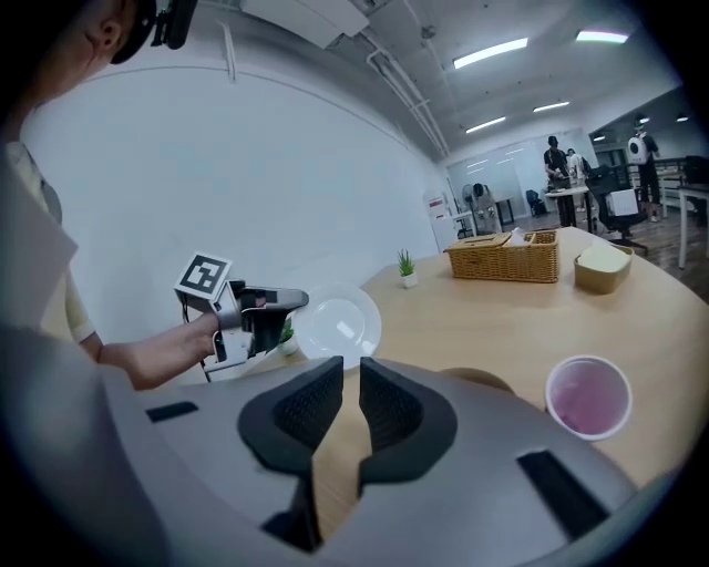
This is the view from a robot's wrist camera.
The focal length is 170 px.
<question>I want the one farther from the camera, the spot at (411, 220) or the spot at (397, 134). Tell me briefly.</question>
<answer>The spot at (397, 134), I'd say.</answer>
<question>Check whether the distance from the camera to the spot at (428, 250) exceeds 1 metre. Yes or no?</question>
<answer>Yes.</answer>
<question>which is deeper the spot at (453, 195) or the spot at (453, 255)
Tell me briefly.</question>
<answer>My answer is the spot at (453, 195).</answer>
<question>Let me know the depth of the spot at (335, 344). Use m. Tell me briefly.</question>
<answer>Roughly 0.27 metres.</answer>
